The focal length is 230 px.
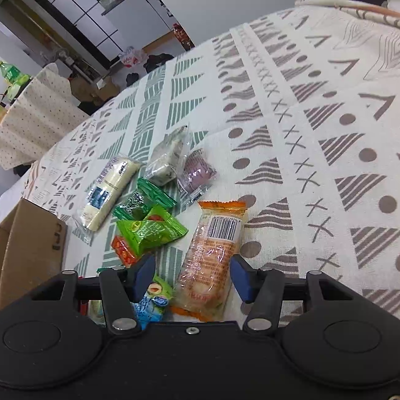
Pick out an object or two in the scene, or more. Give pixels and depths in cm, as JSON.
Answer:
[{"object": "orange-ended cracker pack", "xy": [211, 255], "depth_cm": 16.5}]

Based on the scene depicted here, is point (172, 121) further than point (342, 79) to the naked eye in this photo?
Yes

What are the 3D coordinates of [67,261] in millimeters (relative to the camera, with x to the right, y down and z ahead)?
(-204, 95, 304)

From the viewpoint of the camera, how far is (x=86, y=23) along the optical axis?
6.921ft

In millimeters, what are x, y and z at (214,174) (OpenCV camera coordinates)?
(15, -26, 234)

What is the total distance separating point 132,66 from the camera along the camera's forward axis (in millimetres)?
2143

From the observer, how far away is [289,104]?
22.8 cm

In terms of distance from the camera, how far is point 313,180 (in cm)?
17.6

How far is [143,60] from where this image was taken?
2091 millimetres

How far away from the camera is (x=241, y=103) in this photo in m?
0.270

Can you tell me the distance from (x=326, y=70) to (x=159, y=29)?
101.29 inches

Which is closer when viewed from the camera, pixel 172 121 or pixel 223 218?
pixel 223 218

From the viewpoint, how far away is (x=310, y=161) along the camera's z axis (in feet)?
0.610

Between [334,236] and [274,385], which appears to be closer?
[274,385]

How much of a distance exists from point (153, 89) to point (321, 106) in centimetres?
35.7

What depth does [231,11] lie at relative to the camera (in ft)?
3.330

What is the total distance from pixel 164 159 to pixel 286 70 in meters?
0.200

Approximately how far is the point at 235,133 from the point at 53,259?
316 millimetres
